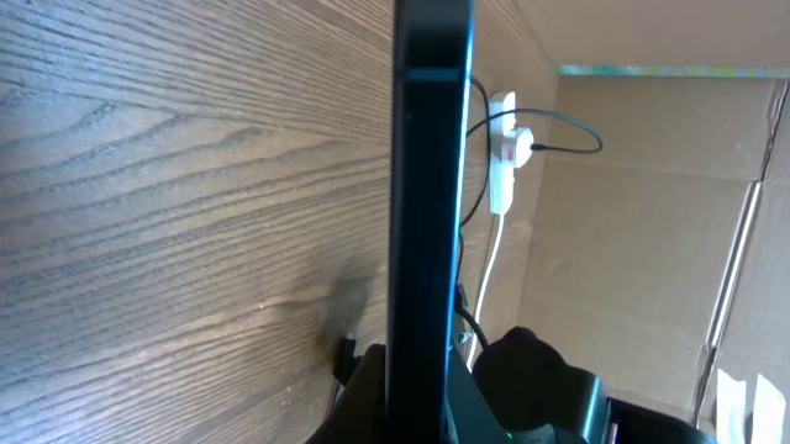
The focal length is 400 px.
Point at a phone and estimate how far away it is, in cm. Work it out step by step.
Location: (430, 185)
Edge pixels: (390, 220), (459, 222)
Apparent size = sqrt((459 - 390)^2 + (222 - 220)^2) = 69 px
Physical size ≈ 1.0 cm
Depth = focal length * physical size / apparent size = 400 * 1.0 / 69 = 5.8 cm
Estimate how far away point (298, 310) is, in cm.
31.8
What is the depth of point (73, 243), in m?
0.178
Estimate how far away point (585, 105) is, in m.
1.002
